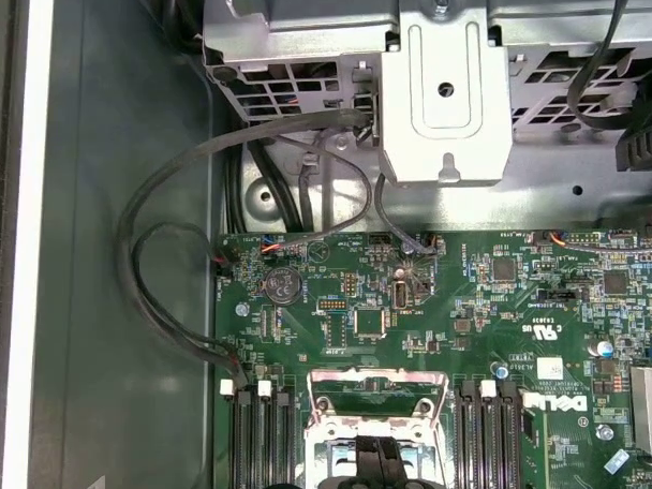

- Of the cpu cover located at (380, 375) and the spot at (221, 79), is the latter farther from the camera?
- no
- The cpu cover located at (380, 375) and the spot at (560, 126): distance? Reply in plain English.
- That's roughly 6.9 inches.
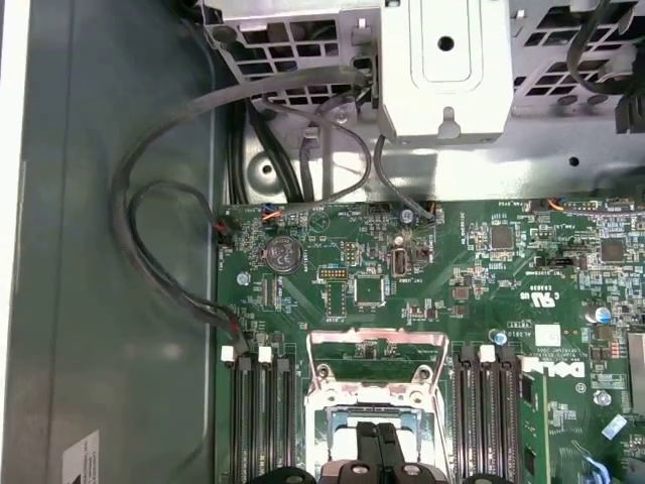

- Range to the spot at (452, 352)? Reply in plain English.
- Approximately 8.6 inches.
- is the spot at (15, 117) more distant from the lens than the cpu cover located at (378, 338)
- no
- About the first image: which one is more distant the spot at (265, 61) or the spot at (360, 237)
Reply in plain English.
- The spot at (360, 237) is farther.
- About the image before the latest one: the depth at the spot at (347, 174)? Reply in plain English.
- I'd estimate 10.3 inches.
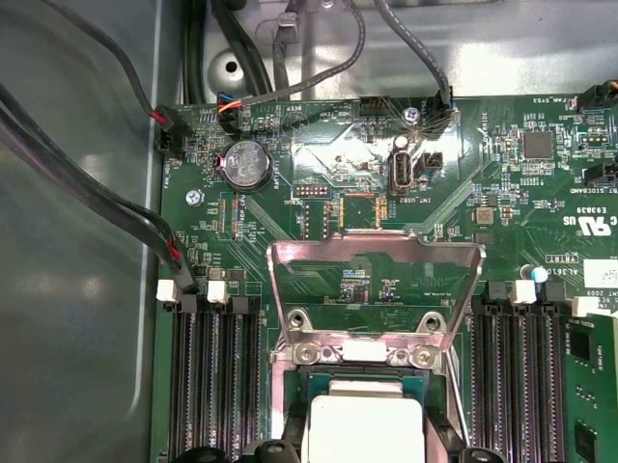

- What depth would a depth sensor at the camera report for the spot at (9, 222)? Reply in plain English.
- Looks like 3.9 inches.
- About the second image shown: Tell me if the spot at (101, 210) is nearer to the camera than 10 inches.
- yes
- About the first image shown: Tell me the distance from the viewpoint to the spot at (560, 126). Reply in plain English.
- It's about 9.7 inches away.
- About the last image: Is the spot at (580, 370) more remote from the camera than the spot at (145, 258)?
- no
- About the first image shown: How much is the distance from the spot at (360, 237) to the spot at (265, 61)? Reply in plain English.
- 4.2 inches or so.
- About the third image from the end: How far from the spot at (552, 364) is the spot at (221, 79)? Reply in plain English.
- I'd say 8.6 inches.
